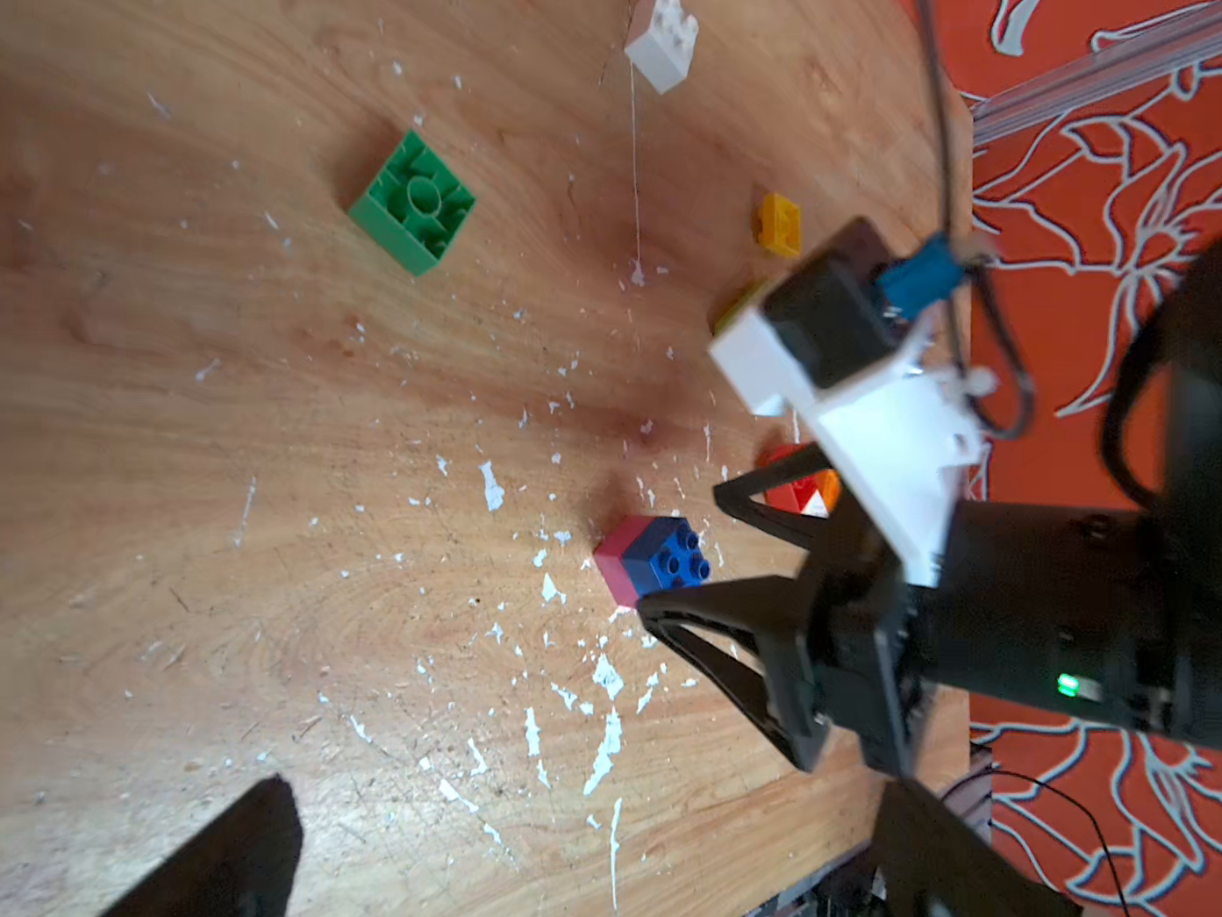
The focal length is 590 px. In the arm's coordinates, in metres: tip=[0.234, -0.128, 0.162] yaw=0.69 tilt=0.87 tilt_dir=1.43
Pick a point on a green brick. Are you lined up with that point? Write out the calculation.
Green brick: at (413, 207)
Going straight down, the gripper lands at: (309, 656)
Gap right in the picture ~ 0.024 m
Gap up in the picture ~ 0.147 m
Picture right, in the arm's axes = (cos(yaw), sin(yaw)) = (cos(0.69), sin(0.69)) = (0.771, 0.637)
Picture up, in the arm's axes = (-sin(yaw), cos(yaw)) = (-0.637, 0.771)
Move = gap right * picture right + gap up * picture up = 0.024 * (0.771, 0.637) + 0.147 * (-0.637, 0.771) = (-0.075, 0.129) m
Target = tip + move = (0.234, -0.128) + (-0.075, 0.129) = (0.159, 0.001) m
Length of the move = sqrt((-0.075)**2 + 0.129**2) = 0.149 m
Lined up (within 0.02 m)? 0.149 >= 0.02, so no
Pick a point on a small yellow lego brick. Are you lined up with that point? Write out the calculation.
Small yellow lego brick: at (782, 218)
Going straight down, the gripper lands at: (309, 656)
Gap right in the picture ~ 0.284 m
Gap up in the picture ~ 0.228 m
Picture right, in the arm's axes = (cos(yaw), sin(yaw)) = (cos(0.69), sin(0.69)) = (0.771, 0.637)
Picture up, in the arm's axes = (-sin(yaw), cos(yaw)) = (-0.637, 0.771)
Move = gap right * picture right + gap up * picture up = 0.284 * (0.771, 0.637) + 0.228 * (-0.637, 0.771) = (0.074, 0.357) m
Target = tip + move = (0.234, -0.128) + (0.074, 0.357) = (0.308, 0.229) m
Length of the move = sqrt(0.074**2 + 0.357**2) = 0.365 m
Lined up (within 0.02 m)? 0.365 >= 0.02, so no
